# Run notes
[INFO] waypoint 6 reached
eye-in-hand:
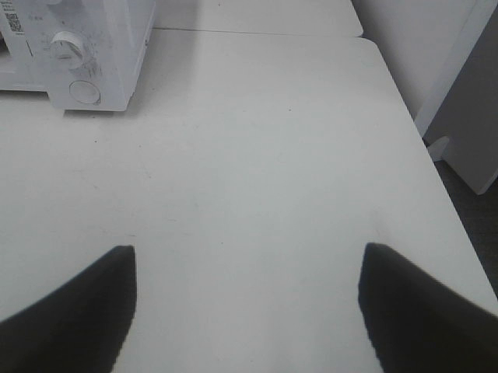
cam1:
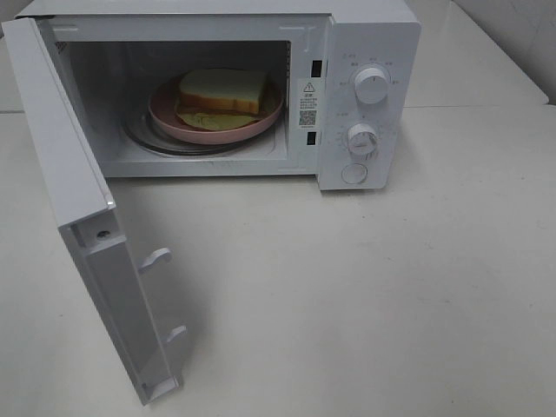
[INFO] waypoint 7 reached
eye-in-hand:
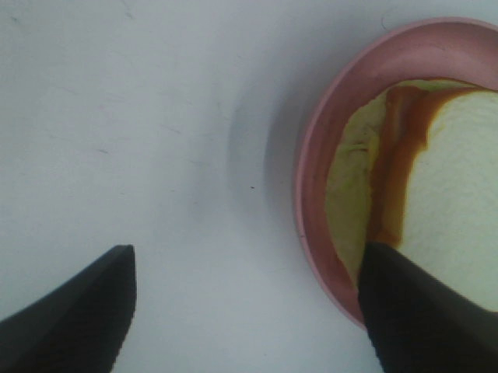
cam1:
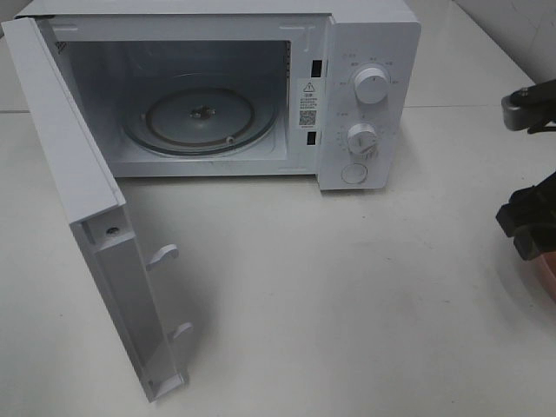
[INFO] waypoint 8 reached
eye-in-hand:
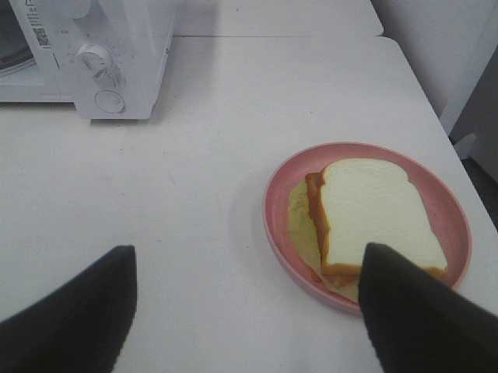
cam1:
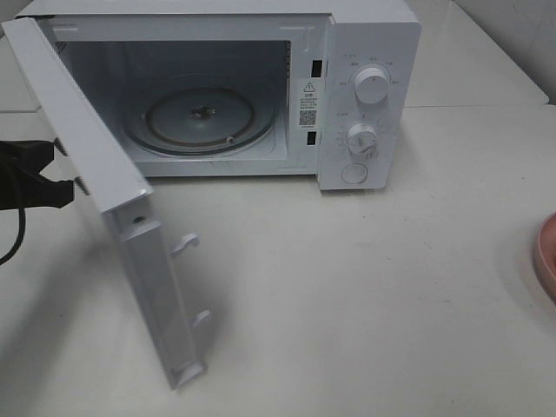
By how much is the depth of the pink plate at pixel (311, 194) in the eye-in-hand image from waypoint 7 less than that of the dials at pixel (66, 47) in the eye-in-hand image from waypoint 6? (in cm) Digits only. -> 17.8
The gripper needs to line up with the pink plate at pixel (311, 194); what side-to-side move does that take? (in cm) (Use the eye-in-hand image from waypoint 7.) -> 4.3 right
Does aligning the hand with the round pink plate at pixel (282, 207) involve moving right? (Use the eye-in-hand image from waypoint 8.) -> yep
